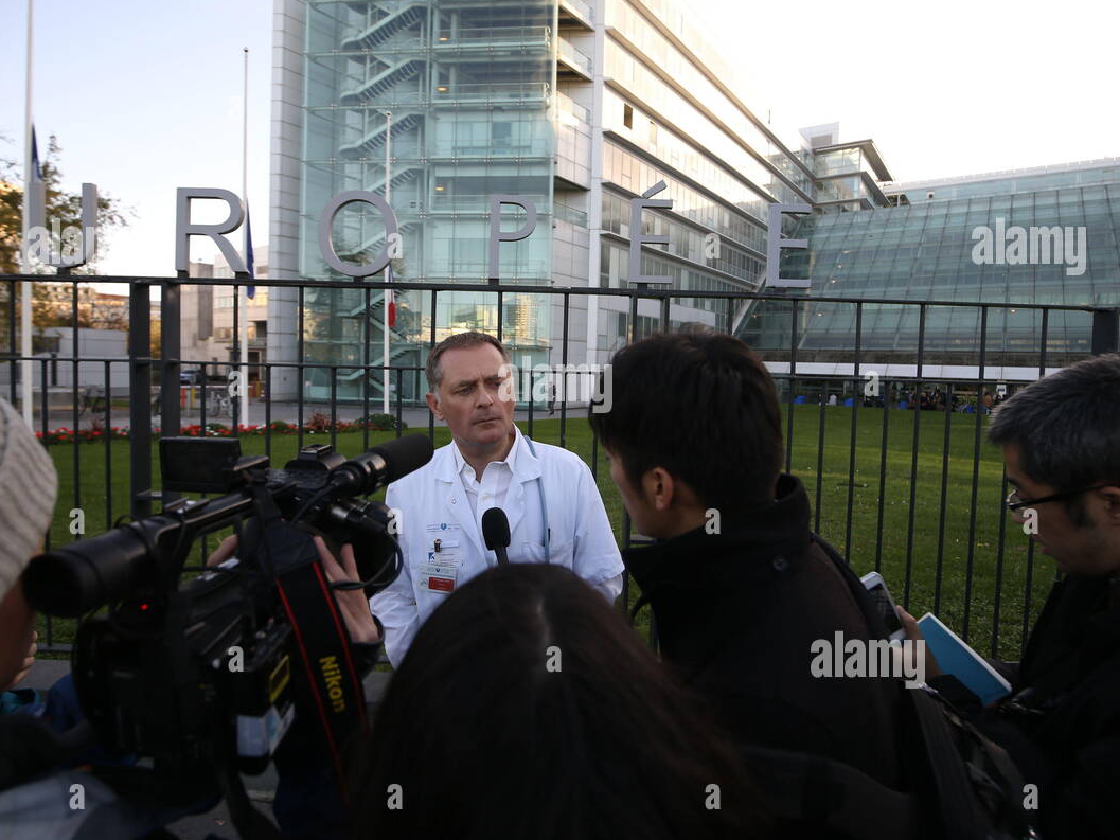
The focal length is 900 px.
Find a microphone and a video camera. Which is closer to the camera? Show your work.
Microphone: pixel (380, 465), depth ≈ 106.5 cm
Video camera: pixel (225, 615), depth ≈ 78.0 cm
Depths: 78.0 < 106.5
Closer to the camera: video camera
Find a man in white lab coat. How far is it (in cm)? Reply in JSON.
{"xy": [480, 486], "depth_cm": 184.6}
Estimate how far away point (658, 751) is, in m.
0.61
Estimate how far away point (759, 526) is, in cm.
92.4
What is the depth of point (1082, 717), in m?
0.98
